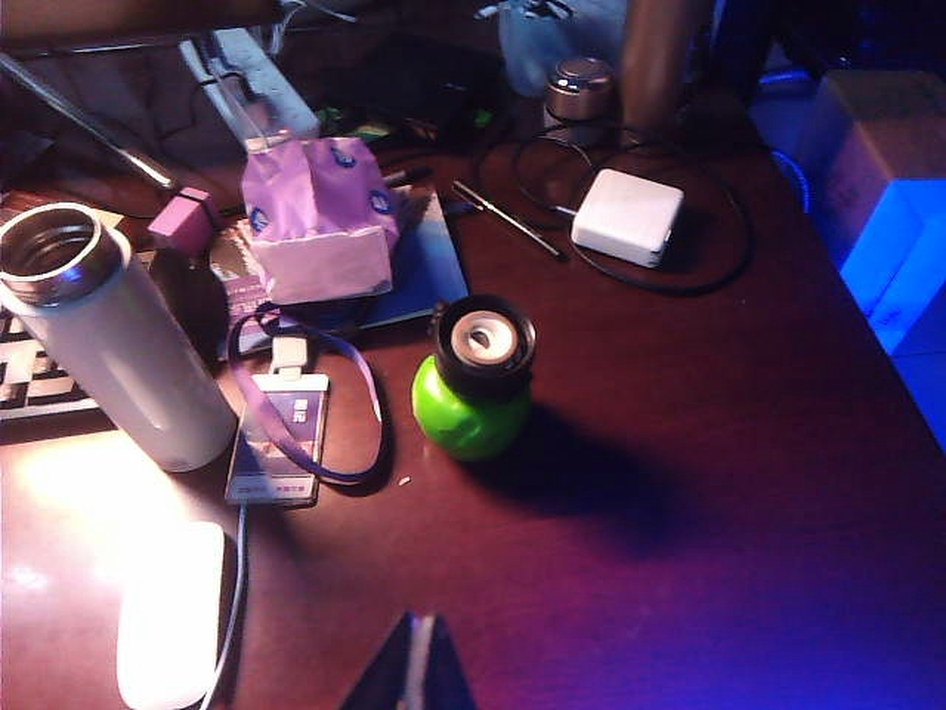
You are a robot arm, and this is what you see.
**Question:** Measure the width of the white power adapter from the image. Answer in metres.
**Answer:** 0.079 m

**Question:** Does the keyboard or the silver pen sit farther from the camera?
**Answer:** The silver pen

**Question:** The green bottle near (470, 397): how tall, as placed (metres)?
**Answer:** 0.115 m

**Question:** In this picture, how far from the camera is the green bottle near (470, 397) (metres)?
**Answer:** 0.415 m

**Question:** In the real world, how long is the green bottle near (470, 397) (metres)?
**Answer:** 0.112 m

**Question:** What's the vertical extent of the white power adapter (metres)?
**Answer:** 0.031 m

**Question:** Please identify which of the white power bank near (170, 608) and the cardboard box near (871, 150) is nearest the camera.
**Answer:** The white power bank

